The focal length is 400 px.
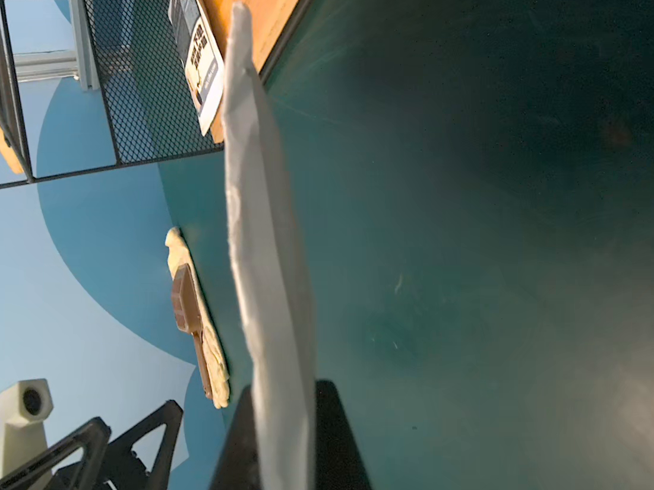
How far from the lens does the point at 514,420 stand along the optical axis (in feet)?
0.555

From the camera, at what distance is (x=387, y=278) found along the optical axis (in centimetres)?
20.7

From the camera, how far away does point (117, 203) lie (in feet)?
2.260

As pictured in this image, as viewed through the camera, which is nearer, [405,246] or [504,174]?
[504,174]

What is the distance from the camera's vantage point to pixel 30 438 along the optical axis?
284 mm

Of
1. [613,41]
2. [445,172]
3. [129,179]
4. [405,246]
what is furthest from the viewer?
[129,179]

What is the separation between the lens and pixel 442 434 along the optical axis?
0.205 meters

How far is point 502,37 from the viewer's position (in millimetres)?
128

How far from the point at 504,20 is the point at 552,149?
0.131ft

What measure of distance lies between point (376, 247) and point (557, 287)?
0.083 metres

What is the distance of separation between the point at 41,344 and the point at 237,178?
715 millimetres

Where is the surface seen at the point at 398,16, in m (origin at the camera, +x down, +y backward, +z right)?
(-0.086, -0.156, 0.028)

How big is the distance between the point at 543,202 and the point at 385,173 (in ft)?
0.226

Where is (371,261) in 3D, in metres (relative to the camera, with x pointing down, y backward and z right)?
(0.007, -0.214, 0.021)

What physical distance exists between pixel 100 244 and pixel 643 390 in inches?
28.73

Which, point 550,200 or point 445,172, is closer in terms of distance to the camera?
point 550,200

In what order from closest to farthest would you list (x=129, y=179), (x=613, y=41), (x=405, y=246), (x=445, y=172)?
1. (x=613, y=41)
2. (x=445, y=172)
3. (x=405, y=246)
4. (x=129, y=179)

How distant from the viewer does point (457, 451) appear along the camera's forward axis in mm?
201

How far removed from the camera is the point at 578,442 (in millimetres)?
151

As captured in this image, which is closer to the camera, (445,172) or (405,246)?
(445,172)

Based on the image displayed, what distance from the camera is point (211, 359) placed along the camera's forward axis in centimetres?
57.8

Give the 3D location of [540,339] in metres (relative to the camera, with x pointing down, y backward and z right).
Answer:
(0.028, -0.150, 0.070)

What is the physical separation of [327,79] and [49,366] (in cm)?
66.3
